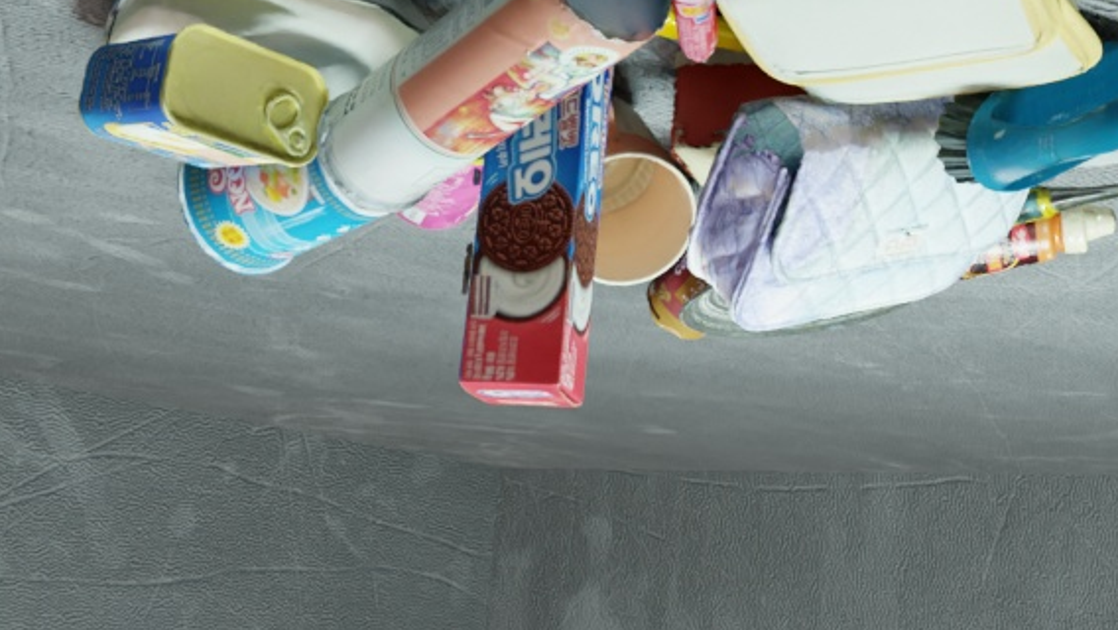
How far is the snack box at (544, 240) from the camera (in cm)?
96.9
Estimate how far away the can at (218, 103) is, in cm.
96.5
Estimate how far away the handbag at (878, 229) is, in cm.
98.1
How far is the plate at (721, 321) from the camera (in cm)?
120.4
